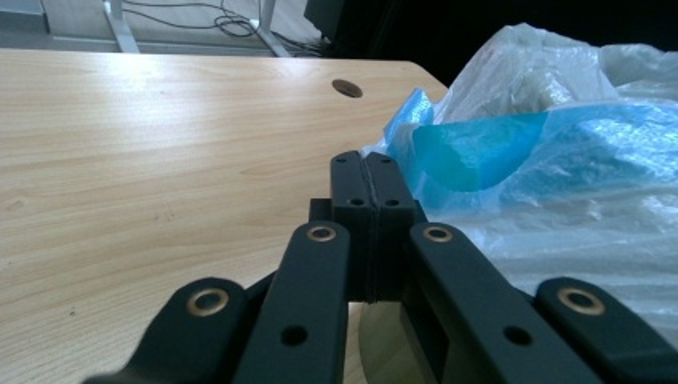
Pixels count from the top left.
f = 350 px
**Question:** which one closer to camera, the spot at column 381, row 184 or the spot at column 293, row 66?
**Answer:** the spot at column 381, row 184

**Question:** which one closer to camera, the table at column 144, row 151 or the spot at column 443, row 229?
**Answer:** the spot at column 443, row 229

**Question:** which one closer to camera, the spot at column 418, row 325 or the spot at column 149, row 188?
**Answer:** the spot at column 418, row 325

**Question:** which one closer to camera, the spot at column 242, row 36 or the spot at column 386, row 311?
**Answer:** the spot at column 386, row 311

